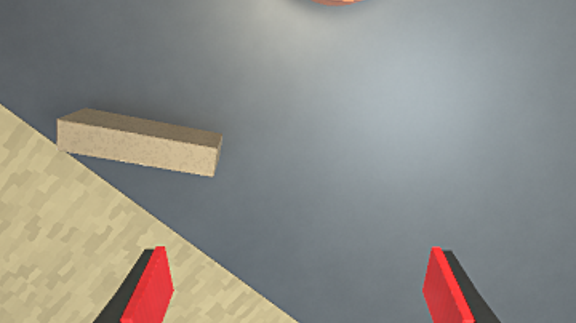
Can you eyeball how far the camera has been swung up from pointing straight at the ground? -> 16°
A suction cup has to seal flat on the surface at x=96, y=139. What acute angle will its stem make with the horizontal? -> 90°
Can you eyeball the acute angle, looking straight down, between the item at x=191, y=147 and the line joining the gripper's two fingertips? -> 12°
